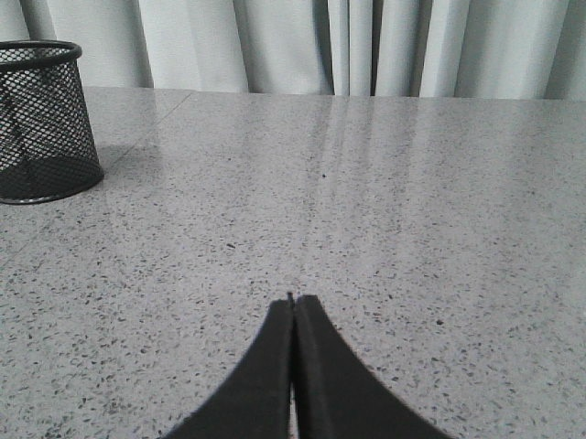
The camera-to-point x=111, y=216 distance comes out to 31 centimeters.
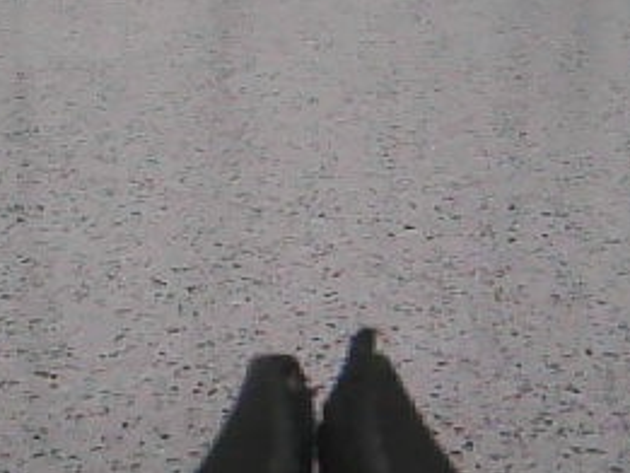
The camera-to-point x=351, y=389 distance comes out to 11 centimeters.
